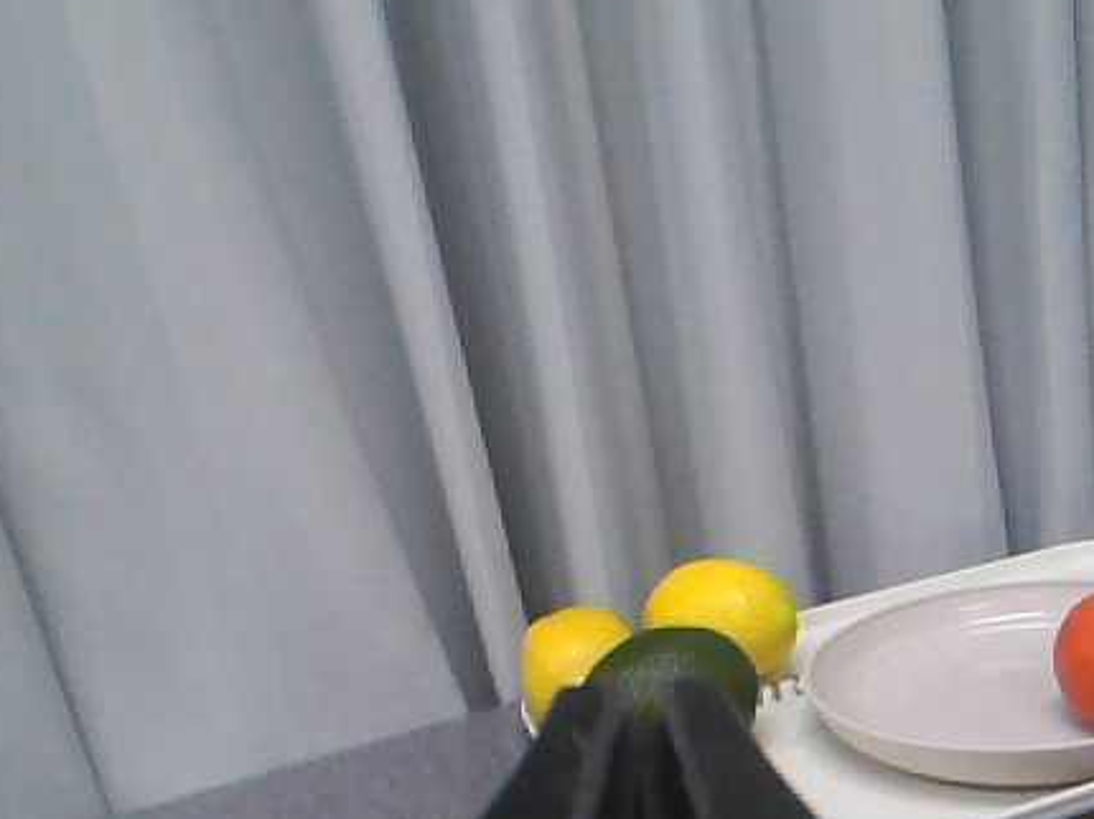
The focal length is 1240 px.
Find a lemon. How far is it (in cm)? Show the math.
Position in the image: (739, 598)
Endpoints: (661, 578), (794, 636)
Size in the image = √((794 - 661)² + (636 - 578)²) = 145 px
Physical size ≈ 7.6 cm
Distance from the camera = focal length · physical size / size in the image = 1240 · 7.6 / 145 = 65.0 cm
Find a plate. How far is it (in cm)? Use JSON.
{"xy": [934, 688], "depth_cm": 61.4}
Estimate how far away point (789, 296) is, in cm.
76.1
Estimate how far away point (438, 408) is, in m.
0.68
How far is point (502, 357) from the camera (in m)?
0.71
